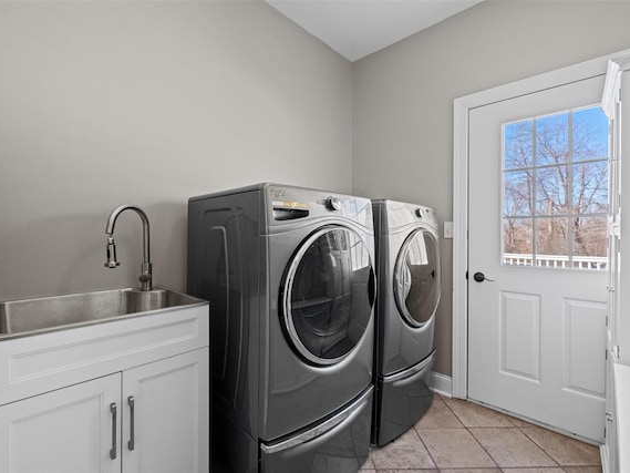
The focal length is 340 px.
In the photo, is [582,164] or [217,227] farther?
[582,164]

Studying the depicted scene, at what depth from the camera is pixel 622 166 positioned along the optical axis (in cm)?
133

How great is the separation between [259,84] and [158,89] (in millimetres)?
741

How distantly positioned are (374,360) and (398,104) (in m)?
1.99

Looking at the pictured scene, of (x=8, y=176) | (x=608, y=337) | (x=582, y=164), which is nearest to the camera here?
(x=8, y=176)

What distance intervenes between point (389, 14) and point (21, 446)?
117 inches

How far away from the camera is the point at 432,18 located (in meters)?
2.53

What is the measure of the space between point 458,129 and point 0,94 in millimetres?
2545

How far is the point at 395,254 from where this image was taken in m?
1.93

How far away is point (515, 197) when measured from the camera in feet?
7.50

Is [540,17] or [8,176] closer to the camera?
[8,176]

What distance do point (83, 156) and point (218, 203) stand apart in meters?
0.65

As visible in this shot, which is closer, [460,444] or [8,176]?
[8,176]

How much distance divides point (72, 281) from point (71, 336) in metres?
0.61

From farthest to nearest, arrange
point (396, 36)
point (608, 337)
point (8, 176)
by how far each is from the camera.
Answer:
point (396, 36) → point (608, 337) → point (8, 176)

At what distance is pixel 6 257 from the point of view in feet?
4.39

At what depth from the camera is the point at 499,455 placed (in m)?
1.85

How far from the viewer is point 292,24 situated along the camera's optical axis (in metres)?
2.58

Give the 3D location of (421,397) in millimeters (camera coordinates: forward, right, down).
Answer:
(2184, 665, 1009)

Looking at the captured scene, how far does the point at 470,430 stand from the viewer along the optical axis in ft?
6.82

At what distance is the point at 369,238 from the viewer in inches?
68.9

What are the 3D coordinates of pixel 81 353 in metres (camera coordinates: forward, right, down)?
(1.04, -0.72, 0.36)

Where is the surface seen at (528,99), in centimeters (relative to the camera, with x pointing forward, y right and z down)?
(223, 135, -87)
